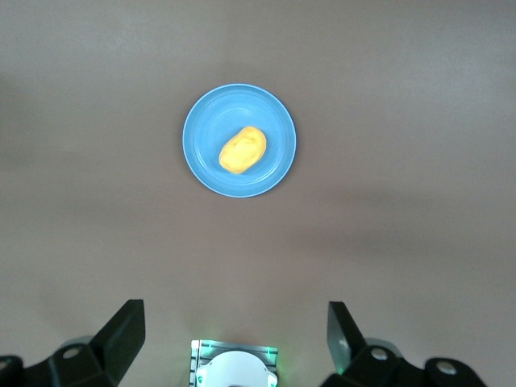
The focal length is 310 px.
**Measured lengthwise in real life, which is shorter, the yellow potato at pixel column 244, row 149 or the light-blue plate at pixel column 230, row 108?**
The yellow potato

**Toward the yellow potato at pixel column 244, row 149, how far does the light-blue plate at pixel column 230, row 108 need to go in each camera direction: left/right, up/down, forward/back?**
Right: 27 millimetres / down: 77 millimetres / back: 29 millimetres

